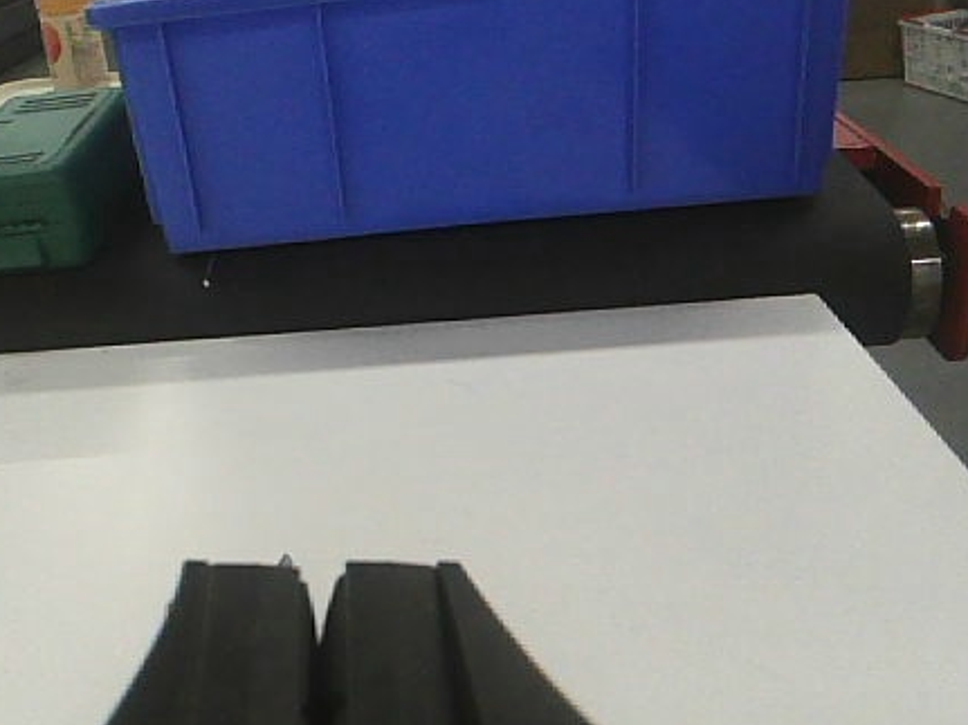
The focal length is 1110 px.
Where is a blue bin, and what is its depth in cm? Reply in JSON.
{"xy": [629, 50], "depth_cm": 68.0}
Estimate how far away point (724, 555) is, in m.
0.462
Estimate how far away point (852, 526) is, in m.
0.470
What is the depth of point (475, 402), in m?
0.608
